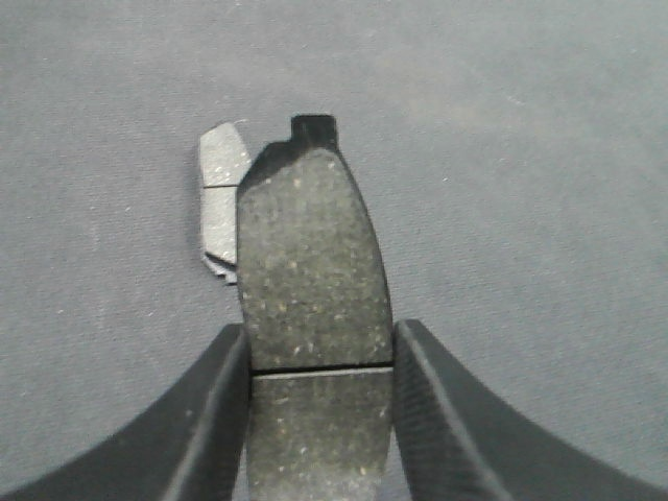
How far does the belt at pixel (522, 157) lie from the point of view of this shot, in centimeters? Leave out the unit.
39.0

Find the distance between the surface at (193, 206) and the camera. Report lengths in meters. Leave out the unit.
0.331

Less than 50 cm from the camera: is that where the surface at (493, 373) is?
yep

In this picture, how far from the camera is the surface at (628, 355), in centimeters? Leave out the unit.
33.2

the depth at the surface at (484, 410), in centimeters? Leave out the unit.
8.2

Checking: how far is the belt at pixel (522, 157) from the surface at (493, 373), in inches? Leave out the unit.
6.6

